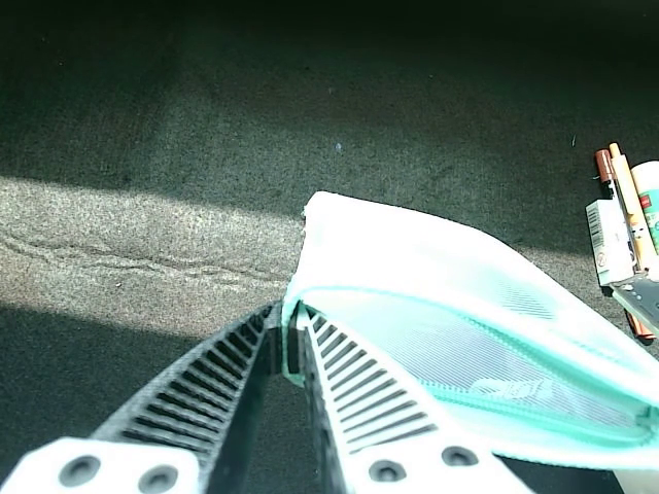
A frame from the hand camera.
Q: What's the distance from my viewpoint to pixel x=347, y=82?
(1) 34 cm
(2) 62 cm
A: (1)
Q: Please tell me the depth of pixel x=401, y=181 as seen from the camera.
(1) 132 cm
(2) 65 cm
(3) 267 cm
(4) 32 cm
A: (4)
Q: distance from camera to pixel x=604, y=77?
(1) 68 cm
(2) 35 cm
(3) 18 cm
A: (2)
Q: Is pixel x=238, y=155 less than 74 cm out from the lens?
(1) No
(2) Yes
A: (2)
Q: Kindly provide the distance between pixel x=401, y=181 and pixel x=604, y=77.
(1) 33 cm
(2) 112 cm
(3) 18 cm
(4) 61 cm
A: (3)
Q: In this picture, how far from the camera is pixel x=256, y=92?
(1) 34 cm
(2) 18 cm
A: (1)
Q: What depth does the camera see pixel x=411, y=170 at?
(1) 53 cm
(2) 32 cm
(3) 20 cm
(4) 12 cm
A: (2)
